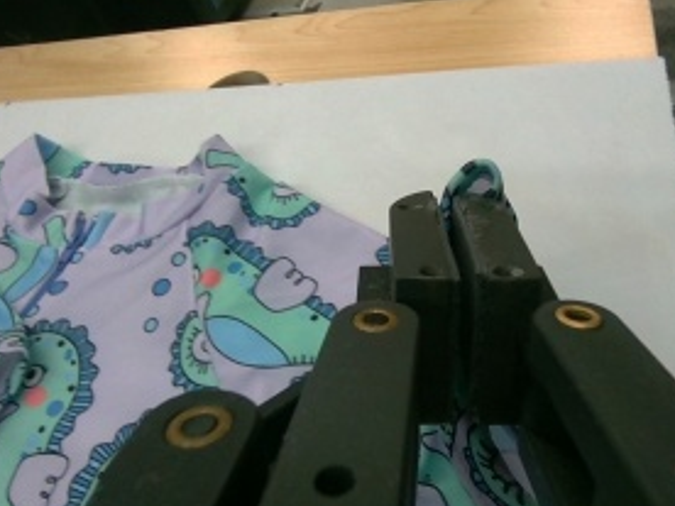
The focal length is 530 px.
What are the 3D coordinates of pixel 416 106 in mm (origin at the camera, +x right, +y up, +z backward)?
(40, 73, -260)

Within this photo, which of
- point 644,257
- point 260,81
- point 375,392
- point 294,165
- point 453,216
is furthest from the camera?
point 260,81

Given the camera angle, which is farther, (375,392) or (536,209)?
(536,209)

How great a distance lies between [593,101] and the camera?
22.7 centimetres

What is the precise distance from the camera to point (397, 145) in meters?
0.249

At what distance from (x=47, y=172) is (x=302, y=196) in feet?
0.498

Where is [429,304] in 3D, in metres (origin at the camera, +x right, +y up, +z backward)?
(0.015, -0.008, -0.085)

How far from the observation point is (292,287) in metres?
0.214

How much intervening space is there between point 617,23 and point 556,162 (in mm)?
132

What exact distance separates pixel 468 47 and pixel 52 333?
0.259m

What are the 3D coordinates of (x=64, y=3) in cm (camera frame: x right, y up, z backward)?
(-63.7, 59.0, -133.4)

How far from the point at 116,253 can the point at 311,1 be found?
171.1cm

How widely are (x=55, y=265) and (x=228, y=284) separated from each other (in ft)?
0.312

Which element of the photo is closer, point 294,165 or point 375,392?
point 375,392

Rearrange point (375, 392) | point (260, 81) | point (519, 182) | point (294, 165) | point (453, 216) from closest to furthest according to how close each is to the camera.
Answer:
1. point (375, 392)
2. point (453, 216)
3. point (519, 182)
4. point (294, 165)
5. point (260, 81)

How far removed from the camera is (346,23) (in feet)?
1.183

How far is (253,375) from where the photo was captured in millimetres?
196

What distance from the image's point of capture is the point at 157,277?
9.26 inches

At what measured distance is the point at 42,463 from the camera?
204 millimetres

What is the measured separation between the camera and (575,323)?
0.233ft

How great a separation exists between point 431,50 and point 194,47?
0.182 metres

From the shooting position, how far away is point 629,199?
0.635 feet
